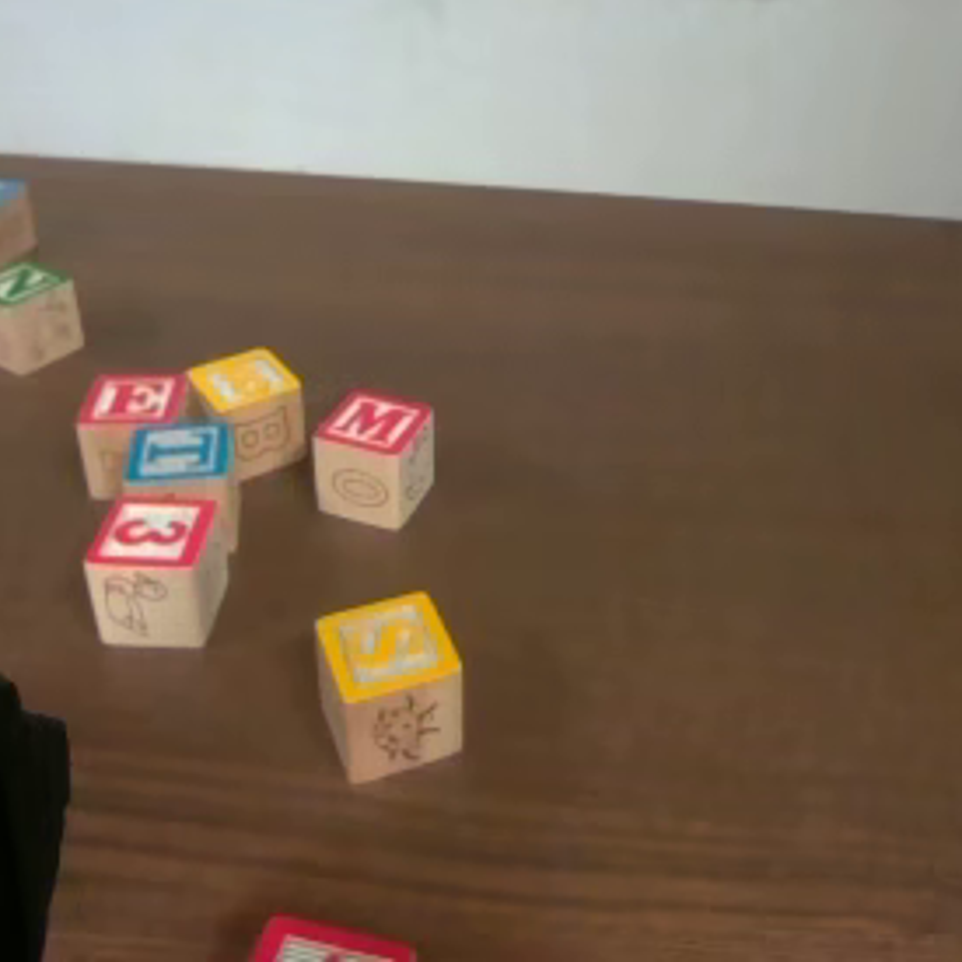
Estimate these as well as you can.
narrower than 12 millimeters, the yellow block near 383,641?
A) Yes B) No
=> B)
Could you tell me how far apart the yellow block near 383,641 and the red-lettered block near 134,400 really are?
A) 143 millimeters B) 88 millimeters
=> A)
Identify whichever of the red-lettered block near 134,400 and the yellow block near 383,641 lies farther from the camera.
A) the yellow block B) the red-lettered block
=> B)
